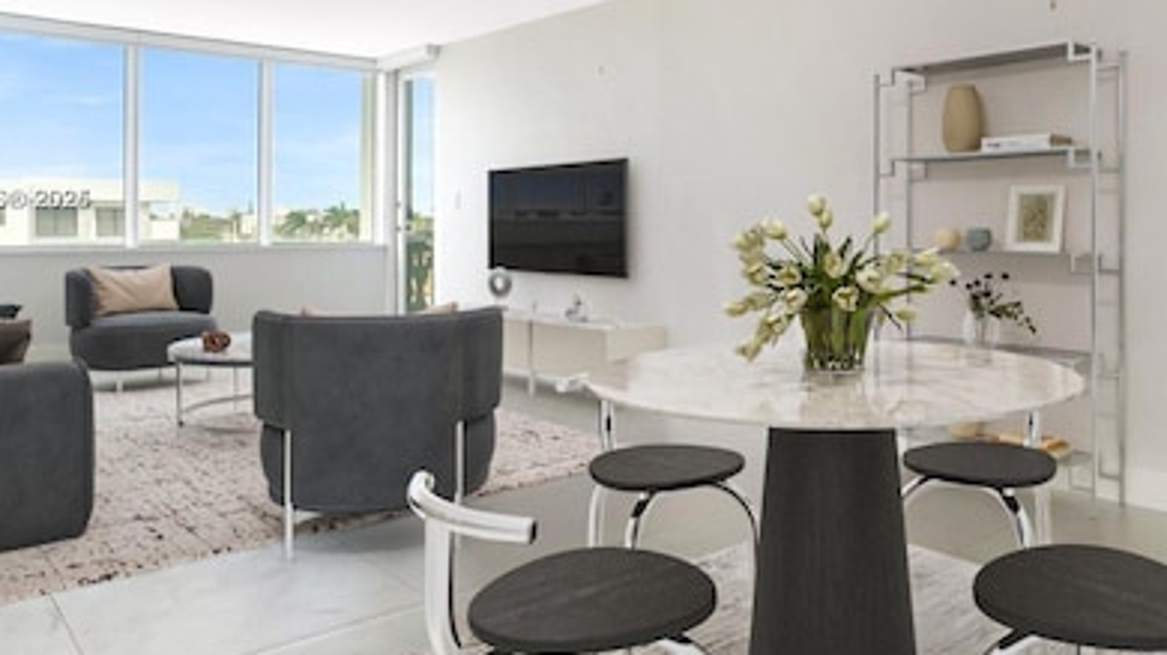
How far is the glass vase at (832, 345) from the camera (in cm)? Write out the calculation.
Opposite edges: (800, 324), (873, 324)
Actual span ≈ 15.5 cm
Apparent span = 873 - 800 = 73 px
Focal length ≈ 950 px
Depth = focal length * actual span / apparent span = 950 * 15.5 / 73 = 201.7 cm
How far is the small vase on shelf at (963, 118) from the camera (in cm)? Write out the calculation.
Opposite edges: (963, 83), (963, 153)
Actual span ≈ 30.7 cm
Apparent span = 153 - 83 = 70 px
Depth = focal length * actual span / apparent span = 950 * 30.7 / 70 = 416.6 cm
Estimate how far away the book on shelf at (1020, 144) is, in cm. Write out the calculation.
Opposite edges: (979, 145), (1073, 141)
Actual span ≈ 38.1 cm
Apparent span = sqrt((1073 - 979)^2 + (145 - 141)^2) = 94 px
Depth = focal length * actual span / apparent span = 950 * 38.1 / 94 = 385.1 cm
